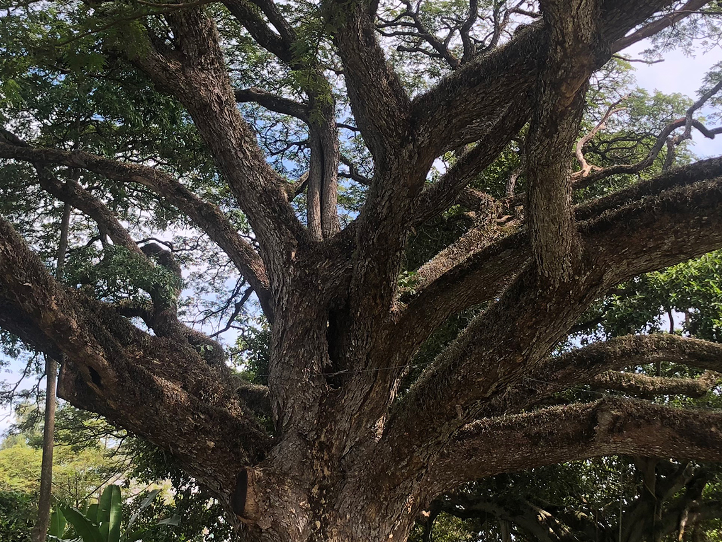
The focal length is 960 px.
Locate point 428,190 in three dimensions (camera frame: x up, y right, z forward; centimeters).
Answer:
(88, 74, 1068)

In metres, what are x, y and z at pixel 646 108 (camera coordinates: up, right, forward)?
(2.65, 4.72, 16.17)

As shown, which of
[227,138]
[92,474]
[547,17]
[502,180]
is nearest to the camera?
[547,17]

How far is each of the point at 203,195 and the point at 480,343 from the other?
680cm

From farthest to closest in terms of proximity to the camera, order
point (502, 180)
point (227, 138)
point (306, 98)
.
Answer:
point (502, 180)
point (306, 98)
point (227, 138)

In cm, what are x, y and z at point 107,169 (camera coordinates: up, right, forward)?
(123, -313, 1204)

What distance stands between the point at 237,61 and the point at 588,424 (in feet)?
23.9

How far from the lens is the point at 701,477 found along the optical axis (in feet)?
60.0

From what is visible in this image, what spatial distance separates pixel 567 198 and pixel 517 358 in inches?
79.4

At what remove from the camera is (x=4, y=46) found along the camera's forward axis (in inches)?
366

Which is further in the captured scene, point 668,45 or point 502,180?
point 502,180

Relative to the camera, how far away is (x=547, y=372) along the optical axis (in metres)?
11.6

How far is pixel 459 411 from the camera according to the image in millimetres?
9974

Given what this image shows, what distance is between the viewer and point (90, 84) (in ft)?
37.3

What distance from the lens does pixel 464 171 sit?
10.3m

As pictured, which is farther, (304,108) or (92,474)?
(92,474)

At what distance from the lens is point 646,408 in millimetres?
10848

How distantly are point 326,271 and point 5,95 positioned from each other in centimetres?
390

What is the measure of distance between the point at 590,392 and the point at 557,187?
961 cm

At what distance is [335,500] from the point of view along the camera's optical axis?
1050cm

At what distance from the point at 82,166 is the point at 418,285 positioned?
14.4ft

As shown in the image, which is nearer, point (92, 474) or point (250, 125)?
point (250, 125)

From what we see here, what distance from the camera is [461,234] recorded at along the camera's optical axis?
609 inches
